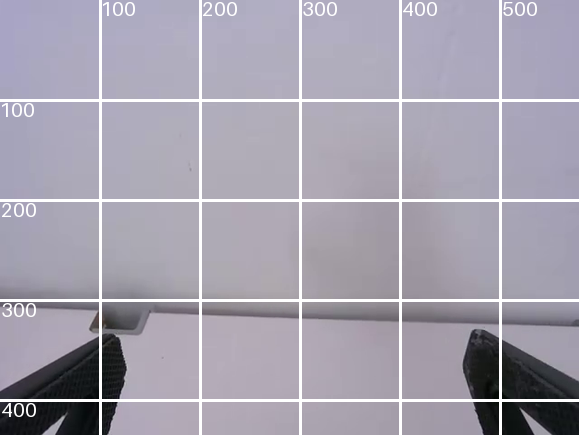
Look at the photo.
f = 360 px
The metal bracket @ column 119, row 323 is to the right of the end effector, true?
No
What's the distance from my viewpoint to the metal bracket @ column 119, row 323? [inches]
~18.4 inches
